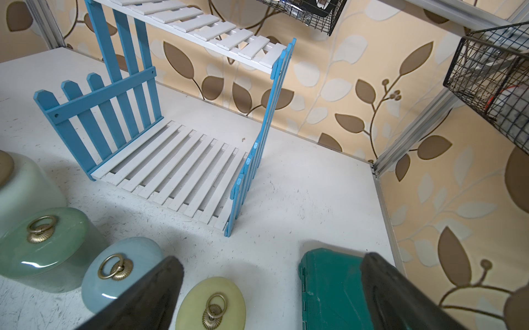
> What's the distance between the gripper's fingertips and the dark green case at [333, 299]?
0.272 metres
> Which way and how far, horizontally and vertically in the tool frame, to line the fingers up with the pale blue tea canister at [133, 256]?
left by 0.172 metres, then down by 0.115 metres
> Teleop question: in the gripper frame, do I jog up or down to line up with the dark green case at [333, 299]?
down
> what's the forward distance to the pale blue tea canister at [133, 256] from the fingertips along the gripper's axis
0.094 metres
